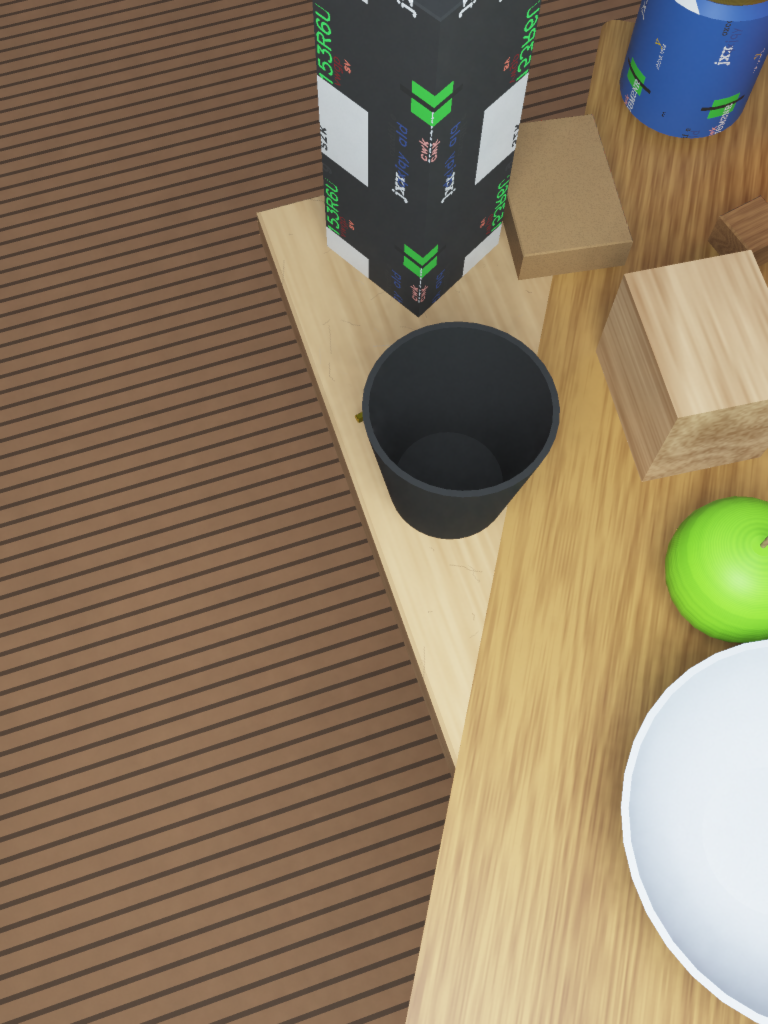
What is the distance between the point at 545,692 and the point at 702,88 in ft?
1.124

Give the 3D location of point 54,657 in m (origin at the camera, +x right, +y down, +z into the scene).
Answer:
(-0.391, 0.173, 1.283)

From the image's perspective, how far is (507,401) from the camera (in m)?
0.516

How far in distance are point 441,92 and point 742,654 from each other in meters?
0.267

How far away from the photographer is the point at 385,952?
116.3 cm

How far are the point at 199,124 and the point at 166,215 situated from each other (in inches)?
6.61

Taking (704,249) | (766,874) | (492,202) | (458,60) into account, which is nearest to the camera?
(458,60)

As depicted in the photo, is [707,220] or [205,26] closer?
[707,220]

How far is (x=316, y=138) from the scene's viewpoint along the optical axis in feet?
5.201

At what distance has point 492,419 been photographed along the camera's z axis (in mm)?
535

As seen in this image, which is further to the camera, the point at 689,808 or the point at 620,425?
the point at 620,425

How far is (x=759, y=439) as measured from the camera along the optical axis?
53.4cm

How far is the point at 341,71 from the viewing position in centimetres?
47.1

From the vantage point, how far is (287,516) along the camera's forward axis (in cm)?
135.6

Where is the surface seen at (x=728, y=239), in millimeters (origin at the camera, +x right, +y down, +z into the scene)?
(188, -148, 590)

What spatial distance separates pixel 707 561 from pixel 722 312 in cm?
12.1

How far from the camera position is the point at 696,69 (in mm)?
582

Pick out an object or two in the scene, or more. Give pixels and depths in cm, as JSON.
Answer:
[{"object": "block", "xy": [743, 230], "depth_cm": 58.3}, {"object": "box", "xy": [563, 201], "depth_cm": 58.9}]
